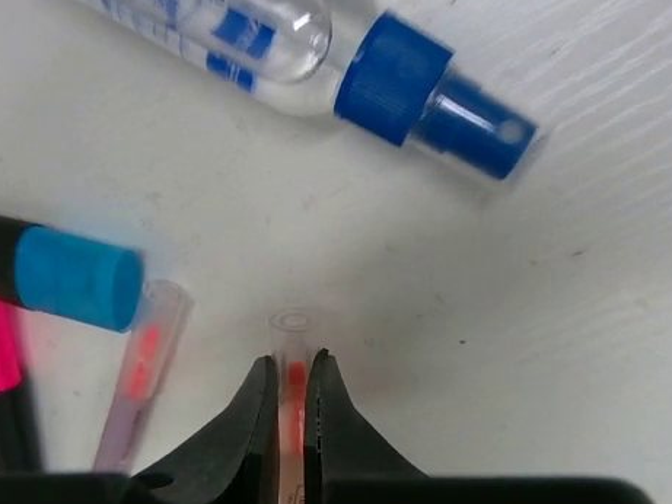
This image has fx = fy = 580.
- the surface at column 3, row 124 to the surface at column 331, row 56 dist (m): 0.109
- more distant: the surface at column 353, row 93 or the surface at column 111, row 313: surface at column 111, row 313
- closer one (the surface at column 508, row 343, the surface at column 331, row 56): surface at column 331, row 56
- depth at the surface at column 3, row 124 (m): 0.167
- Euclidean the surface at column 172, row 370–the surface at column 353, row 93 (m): 0.108
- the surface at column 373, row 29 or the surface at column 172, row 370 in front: surface at column 373, row 29
